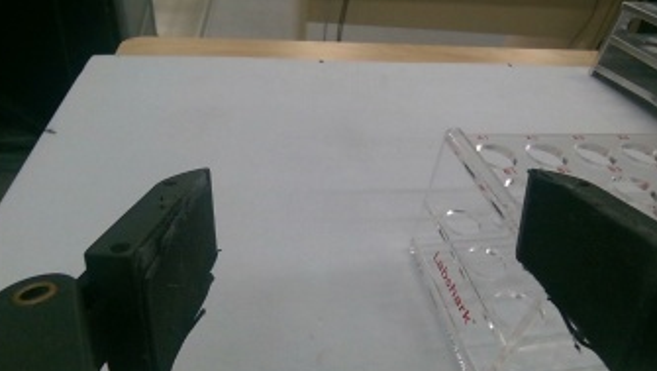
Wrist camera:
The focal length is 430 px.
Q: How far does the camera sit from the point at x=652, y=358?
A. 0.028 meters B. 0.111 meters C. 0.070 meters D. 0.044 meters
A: C.
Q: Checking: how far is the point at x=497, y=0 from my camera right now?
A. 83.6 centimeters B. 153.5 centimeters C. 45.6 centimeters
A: B.
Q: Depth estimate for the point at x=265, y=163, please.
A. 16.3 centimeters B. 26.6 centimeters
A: B.
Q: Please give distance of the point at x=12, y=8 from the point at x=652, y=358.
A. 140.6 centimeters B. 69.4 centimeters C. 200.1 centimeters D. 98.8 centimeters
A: A.
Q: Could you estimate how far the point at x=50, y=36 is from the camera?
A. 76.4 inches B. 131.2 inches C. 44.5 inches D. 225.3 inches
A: C.
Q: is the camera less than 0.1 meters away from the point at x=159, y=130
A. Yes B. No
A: B.
